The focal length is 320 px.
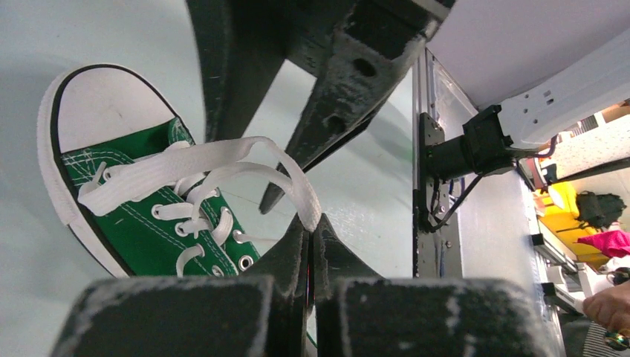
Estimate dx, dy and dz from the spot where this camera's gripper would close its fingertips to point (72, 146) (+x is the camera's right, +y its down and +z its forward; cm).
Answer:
(-13.4, -3.6, 2.7)

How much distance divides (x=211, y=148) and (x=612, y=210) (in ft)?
16.195

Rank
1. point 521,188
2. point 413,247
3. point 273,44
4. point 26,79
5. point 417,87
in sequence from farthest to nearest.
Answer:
point 521,188 > point 417,87 > point 413,247 > point 26,79 > point 273,44

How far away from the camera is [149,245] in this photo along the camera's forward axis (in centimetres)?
19.3

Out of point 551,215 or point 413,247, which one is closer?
point 413,247

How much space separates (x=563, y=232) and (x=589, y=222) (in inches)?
17.67

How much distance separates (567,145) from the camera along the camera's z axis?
3.449m

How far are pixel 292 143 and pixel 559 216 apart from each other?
4178 mm

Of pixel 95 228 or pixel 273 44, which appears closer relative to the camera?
pixel 273 44

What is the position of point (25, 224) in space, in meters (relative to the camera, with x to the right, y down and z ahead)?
(-0.170, 0.027, 0.184)

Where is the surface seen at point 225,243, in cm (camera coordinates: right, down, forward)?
(-5.6, 3.9, 19.5)

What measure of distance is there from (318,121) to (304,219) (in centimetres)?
3.8

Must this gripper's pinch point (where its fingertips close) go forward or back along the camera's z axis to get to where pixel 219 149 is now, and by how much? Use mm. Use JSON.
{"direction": "back", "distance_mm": 33}

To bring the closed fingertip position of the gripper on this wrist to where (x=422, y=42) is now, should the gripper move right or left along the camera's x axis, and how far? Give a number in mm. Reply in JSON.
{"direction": "right", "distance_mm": 31}

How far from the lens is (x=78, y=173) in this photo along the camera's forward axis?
0.181 metres

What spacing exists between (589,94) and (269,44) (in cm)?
36.4

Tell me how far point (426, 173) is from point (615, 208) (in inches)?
179.33

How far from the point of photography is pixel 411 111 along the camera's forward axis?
0.571 m

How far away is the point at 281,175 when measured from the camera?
12.4 centimetres

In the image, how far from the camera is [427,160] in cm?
52.0

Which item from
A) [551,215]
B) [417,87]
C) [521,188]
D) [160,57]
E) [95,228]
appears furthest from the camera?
[551,215]

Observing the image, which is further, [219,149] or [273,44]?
[273,44]

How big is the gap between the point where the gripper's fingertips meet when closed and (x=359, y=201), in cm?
25.1

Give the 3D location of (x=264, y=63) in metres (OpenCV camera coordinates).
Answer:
(-0.025, -0.055, 0.153)

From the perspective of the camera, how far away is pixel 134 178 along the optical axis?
0.112m

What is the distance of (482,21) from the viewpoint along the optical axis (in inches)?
24.97

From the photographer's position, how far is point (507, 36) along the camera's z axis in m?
0.656
